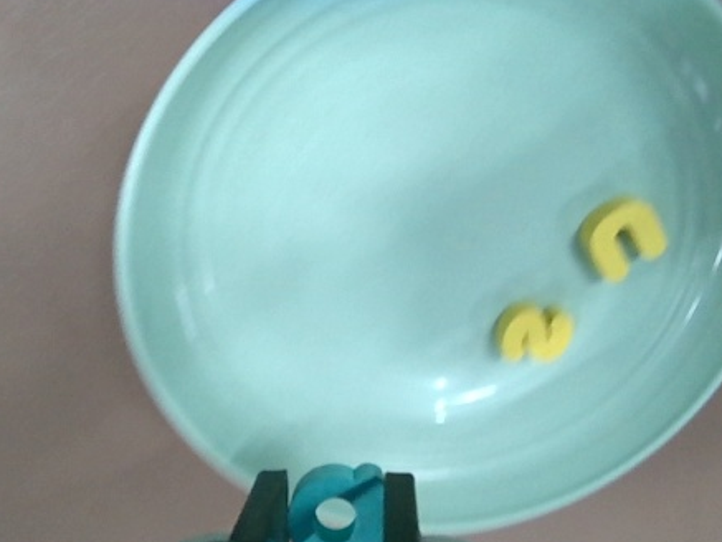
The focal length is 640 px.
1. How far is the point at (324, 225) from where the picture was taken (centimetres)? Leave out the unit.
19.9
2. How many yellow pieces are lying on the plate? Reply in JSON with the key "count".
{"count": 2}
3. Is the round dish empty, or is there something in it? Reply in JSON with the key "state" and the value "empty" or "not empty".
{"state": "not empty"}
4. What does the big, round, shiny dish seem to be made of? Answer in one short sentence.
It seems to be made of glazed ceramic or smooth plastic.
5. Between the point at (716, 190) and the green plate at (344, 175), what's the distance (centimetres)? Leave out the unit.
11.3
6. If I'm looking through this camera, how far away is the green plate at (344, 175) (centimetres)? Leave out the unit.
19.3
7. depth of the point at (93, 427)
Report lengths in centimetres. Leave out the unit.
23.2
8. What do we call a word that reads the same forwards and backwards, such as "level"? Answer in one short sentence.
It is called a palindrome.
